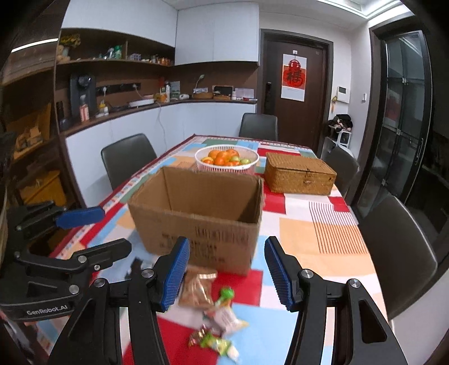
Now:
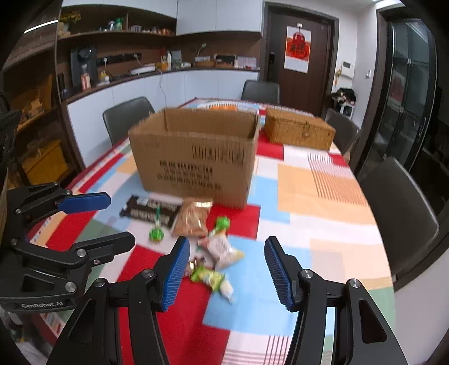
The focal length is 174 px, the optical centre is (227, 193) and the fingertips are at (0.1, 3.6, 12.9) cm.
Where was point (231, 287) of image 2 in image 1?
[237, 351]
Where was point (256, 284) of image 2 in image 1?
[260, 347]
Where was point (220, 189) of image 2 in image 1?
[224, 261]
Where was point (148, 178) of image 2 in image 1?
[151, 244]
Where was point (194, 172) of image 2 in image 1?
[197, 247]
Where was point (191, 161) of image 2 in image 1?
[194, 238]
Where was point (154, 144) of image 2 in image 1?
[155, 219]
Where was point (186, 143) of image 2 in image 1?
[189, 224]
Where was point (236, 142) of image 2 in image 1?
[240, 227]
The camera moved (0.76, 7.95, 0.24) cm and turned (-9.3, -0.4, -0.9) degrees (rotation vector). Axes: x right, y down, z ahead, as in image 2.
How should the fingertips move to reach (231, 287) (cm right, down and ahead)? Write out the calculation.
In image 1: (237, 351)
Lens distortion: too large to triangulate
Depth ≈ 21.2 cm
Right of the camera ≈ 0.5 cm
Down from the camera ≈ 12.8 cm
From the fingertips = (right, down, depth) - fingertips = (0.5, 12.8, 21.2) - (0.1, 3.6, 12.9) = (0.4, 9.2, 8.3) cm
Between the fingers? no
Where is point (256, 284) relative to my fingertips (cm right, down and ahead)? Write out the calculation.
In image 1: (260, 347)
Lens distortion: too large to triangulate
Depth ≈ 22.5 cm
Right of the camera ≈ 4.2 cm
Down from the camera ≈ 13.2 cm
From the fingertips = (right, down, depth) - fingertips = (4.2, 13.2, 22.5) - (0.1, 3.6, 12.9) = (4.1, 9.6, 9.6) cm
Between the fingers? no
